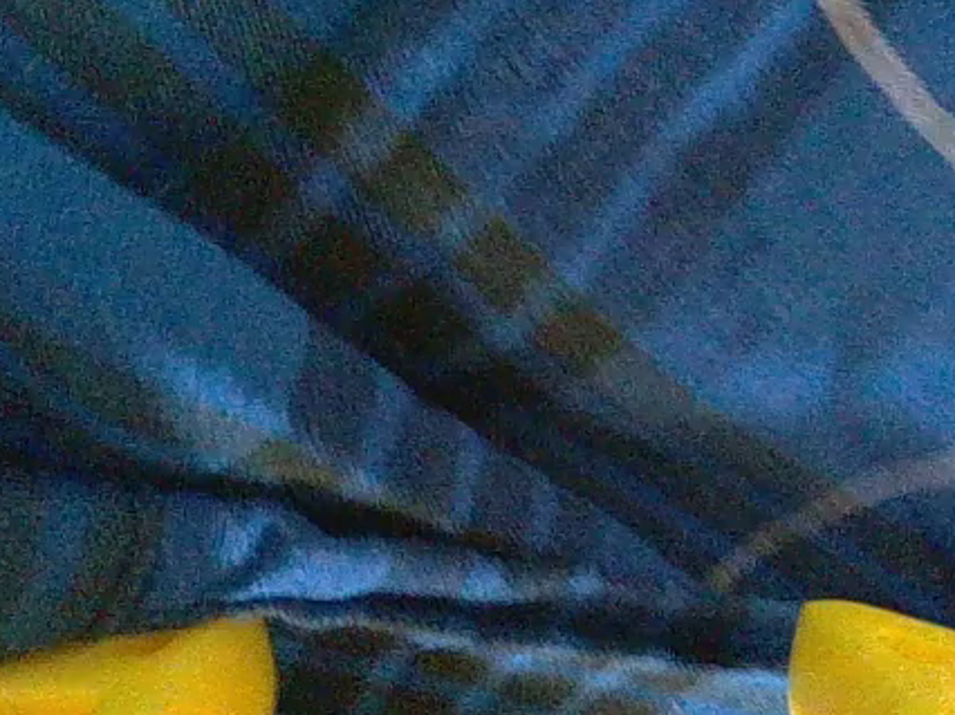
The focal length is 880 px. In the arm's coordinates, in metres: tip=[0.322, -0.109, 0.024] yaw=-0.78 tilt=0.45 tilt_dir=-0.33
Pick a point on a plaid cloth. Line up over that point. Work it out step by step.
Plaid cloth: pixel (518, 265)
Going straight down, the gripper lands at: (528, 646)
Offset right in the picture ~ 0.000 m
Offset up in the picture ~ 0.041 m
Picture right, in the arm's axes = (cos(yaw), sin(yaw)) = (cos(-0.78), sin(-0.78)) = (0.711, -0.703)
Picture up, in the arm's axes = (-sin(yaw), cos(yaw)) = (0.703, 0.711)
Move = offset right * picture right + offset up * picture up = 0.000 * (0.711, -0.703) + 0.041 * (0.703, 0.711) = (0.029, 0.029) m
Target = tip + move = (0.322, -0.109) + (0.029, 0.029) = (0.351, -0.080) m
Length of the move = sqrt(0.029**2 + 0.029**2) = 0.041 m
Lined up before the move (within 0.02 m)? 0.041 >= 0.02, so no
